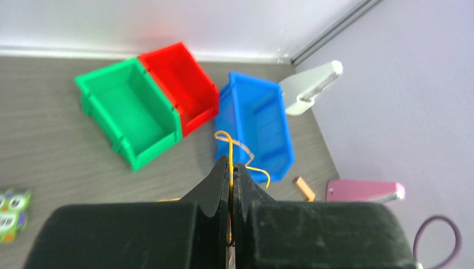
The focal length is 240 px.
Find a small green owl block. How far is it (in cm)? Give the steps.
Location: (14, 199)
Opposite edges: (15, 191), (15, 237)
Span in the image = 237 - 191 = 46 px
Actual span ~ 6.5 cm
Depth = focal length * actual span / span in the image = 240 * 6.5 / 46 = 33.9 cm
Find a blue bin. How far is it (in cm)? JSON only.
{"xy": [251, 117], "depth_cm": 68.1}
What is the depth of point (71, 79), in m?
0.462
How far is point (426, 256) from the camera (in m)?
0.698
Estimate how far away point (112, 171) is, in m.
0.447
